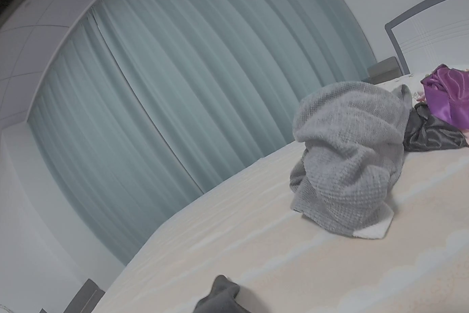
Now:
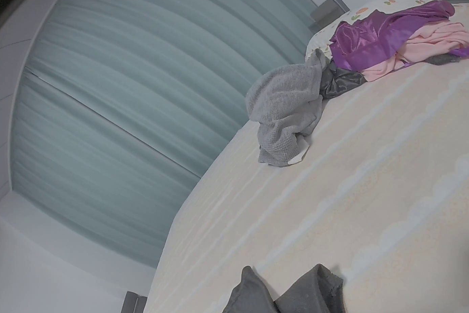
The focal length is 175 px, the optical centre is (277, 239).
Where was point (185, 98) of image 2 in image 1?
[219, 106]
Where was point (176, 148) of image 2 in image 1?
[190, 154]
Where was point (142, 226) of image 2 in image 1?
[127, 218]
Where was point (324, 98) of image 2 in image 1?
[405, 148]
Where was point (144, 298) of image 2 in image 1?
[101, 292]
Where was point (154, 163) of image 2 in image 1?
[163, 160]
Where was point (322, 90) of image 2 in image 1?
[407, 135]
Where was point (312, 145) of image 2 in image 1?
[401, 216]
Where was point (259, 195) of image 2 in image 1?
[276, 272]
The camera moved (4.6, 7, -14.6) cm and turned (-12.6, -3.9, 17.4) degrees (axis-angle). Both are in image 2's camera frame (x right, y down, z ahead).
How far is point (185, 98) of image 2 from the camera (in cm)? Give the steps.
Same point in image 1: (219, 106)
Lens distortion: too large to triangulate
Depth by eye ~ 99.5 cm
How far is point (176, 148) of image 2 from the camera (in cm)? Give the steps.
Same point in image 1: (190, 154)
Lens distortion: too large to triangulate
Depth by eye ~ 124.8 cm
